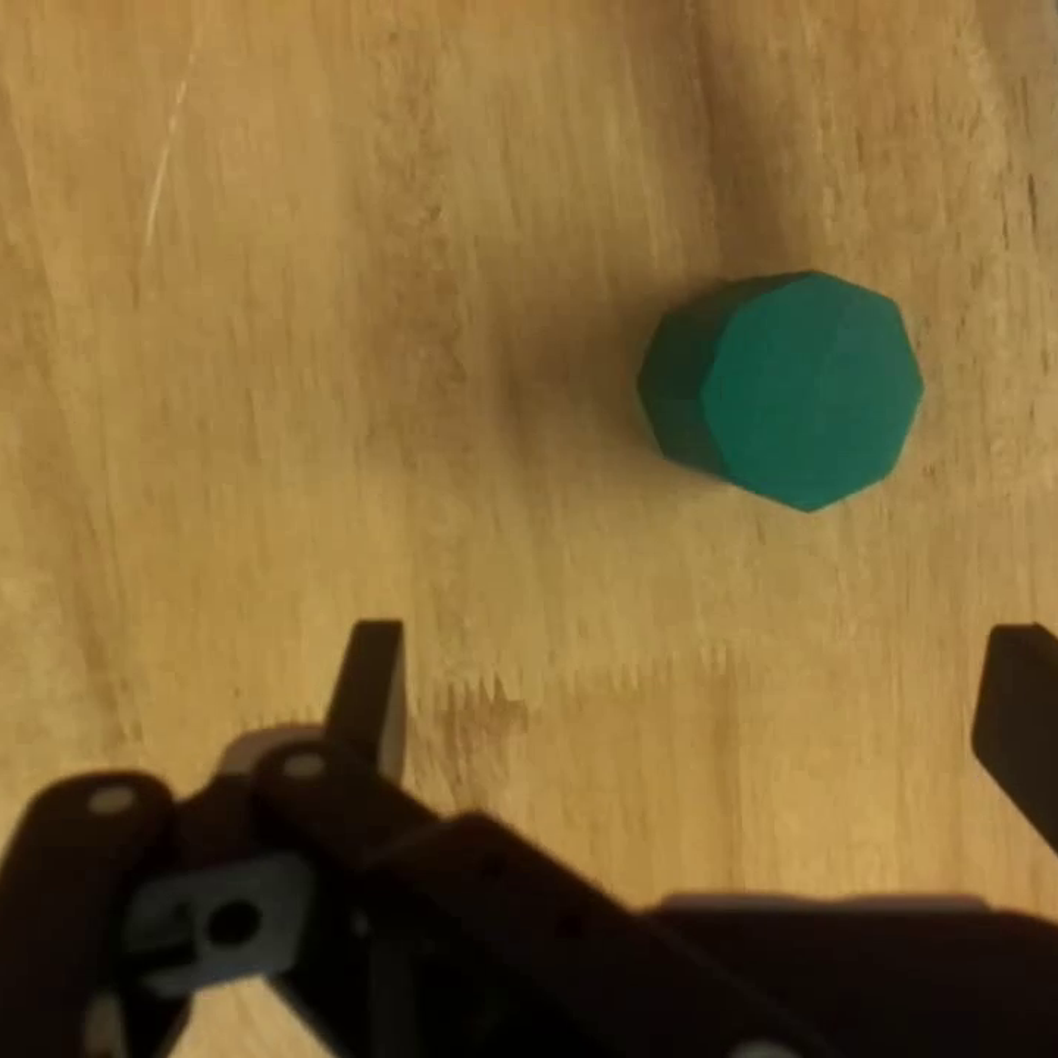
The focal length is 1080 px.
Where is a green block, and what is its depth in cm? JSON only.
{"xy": [782, 376], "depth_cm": 17.6}
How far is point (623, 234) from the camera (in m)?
0.208
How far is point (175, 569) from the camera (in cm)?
20.9
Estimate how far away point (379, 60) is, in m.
0.198
